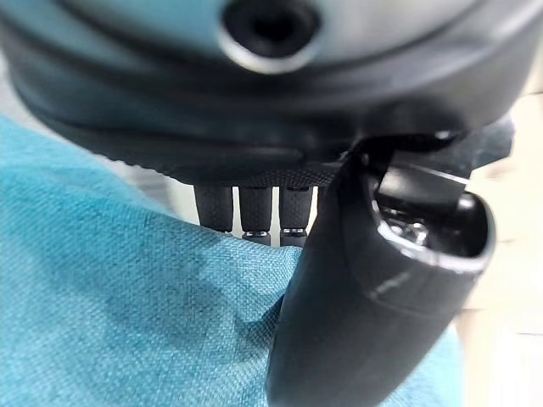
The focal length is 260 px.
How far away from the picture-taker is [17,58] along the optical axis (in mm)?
46

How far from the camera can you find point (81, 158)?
113 millimetres

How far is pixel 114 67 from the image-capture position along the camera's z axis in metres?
0.05

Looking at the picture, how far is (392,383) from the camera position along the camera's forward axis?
0.268 feet

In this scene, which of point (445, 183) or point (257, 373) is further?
point (257, 373)

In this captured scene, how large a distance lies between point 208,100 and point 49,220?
3.51 inches

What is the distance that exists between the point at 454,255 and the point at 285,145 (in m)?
0.05

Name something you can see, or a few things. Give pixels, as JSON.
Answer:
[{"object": "teal cushion", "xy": [127, 305]}]

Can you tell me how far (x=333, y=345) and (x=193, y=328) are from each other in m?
0.04

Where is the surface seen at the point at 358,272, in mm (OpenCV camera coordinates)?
(20, 16, 67)

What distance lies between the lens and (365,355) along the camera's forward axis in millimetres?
76

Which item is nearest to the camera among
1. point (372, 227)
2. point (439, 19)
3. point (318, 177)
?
point (439, 19)

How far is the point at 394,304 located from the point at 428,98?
48 mm

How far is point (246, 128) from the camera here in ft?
0.19

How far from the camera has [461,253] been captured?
0.06 m

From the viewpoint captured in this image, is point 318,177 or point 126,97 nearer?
point 126,97

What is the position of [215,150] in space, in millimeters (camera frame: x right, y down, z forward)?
(-18, -16, 66)

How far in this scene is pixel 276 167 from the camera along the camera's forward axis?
77 millimetres
